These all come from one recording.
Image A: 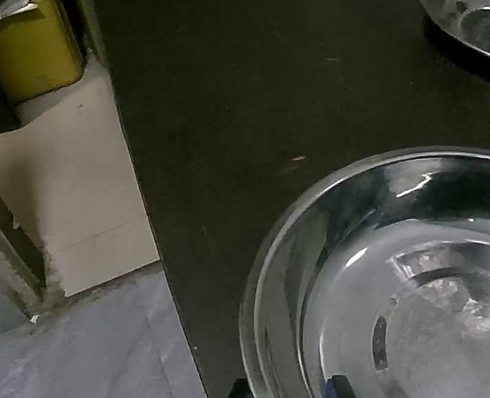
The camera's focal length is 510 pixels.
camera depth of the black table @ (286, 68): 323mm.
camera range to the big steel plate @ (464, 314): 185mm.
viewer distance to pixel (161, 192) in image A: 264mm.
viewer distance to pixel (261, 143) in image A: 277mm.
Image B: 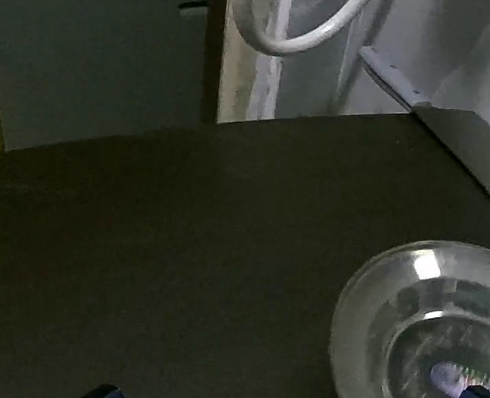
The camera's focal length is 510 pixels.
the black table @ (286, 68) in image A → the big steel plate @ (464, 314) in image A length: 199mm.
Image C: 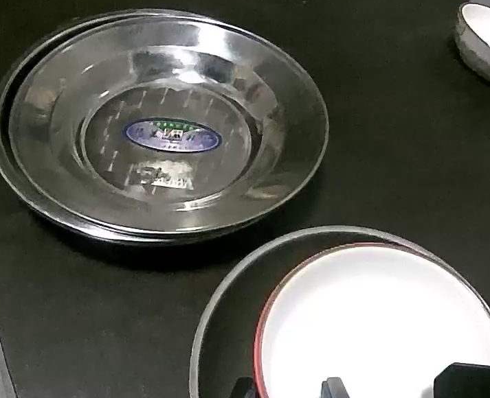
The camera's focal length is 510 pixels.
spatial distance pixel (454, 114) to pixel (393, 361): 243mm.
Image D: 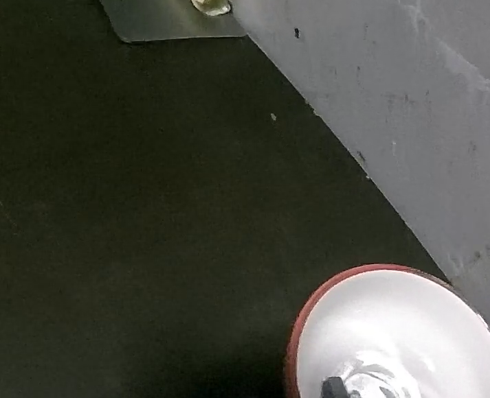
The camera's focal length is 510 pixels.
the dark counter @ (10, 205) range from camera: 201mm.
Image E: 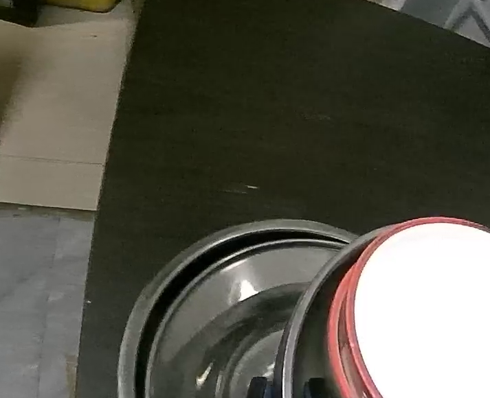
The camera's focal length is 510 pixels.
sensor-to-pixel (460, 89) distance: 463mm.
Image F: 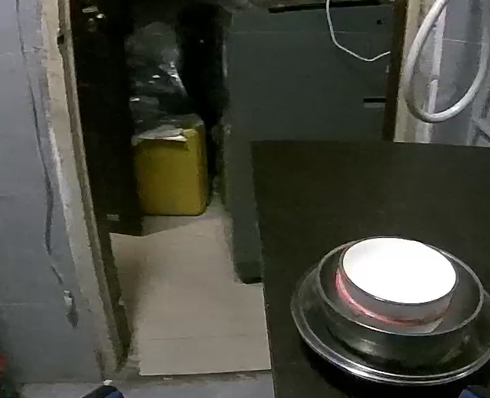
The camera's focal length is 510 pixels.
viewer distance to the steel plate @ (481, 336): 349mm.
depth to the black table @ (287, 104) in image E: 359mm.
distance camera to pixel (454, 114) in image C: 353mm.
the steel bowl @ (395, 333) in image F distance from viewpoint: 315mm.
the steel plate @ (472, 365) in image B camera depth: 239mm.
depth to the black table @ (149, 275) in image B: 266mm.
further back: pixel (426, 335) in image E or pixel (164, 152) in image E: Pixel (164, 152) in image E.
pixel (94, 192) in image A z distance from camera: 1334mm.
